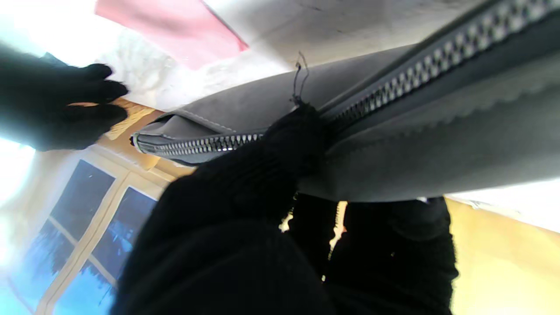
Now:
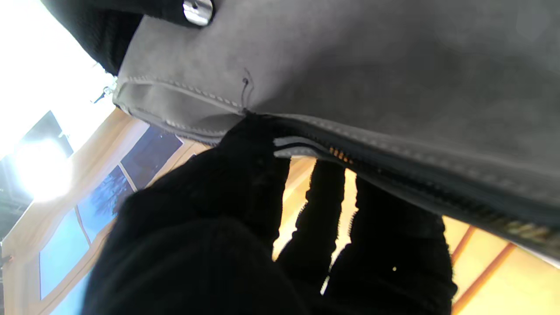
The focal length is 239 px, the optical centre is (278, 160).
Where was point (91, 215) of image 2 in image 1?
[27, 282]
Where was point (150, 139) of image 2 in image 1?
[79, 181]
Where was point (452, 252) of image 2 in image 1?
hidden
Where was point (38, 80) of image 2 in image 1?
out of view
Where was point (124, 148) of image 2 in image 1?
[51, 197]
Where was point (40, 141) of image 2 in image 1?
out of view
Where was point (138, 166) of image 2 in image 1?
[72, 213]
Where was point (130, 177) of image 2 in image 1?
[65, 227]
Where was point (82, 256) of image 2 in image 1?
out of view
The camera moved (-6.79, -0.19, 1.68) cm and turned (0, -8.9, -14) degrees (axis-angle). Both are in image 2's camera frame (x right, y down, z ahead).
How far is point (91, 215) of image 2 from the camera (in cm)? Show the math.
Match in image 1: (27, 282)
Lens distortion: too large to triangulate
Depth ≈ 79.6 cm
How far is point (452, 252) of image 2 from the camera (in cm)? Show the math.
Match in image 1: hidden, so can't triangulate
Depth ≈ 44.7 cm
